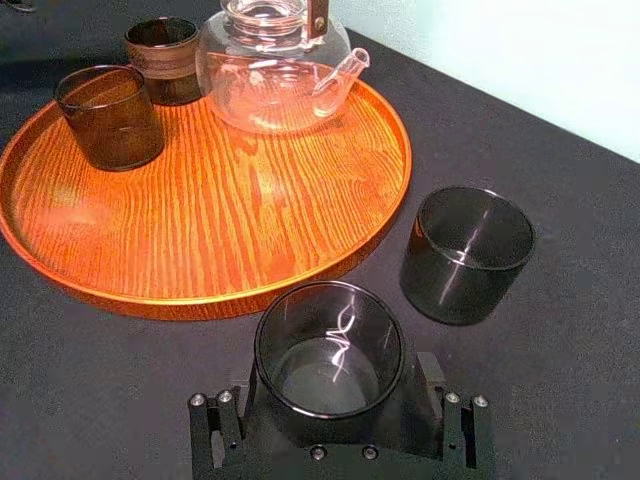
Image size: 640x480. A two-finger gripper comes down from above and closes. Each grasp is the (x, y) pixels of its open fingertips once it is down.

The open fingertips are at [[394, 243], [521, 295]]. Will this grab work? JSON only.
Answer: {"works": true}

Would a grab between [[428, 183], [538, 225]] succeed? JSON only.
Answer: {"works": false, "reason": "misses"}

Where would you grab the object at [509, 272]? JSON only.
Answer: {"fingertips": [[394, 227], [532, 287]]}

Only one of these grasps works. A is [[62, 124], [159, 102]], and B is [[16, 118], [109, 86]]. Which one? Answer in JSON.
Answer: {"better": "A", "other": "misses"}

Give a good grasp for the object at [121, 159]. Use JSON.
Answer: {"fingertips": [[56, 134], [167, 107]]}

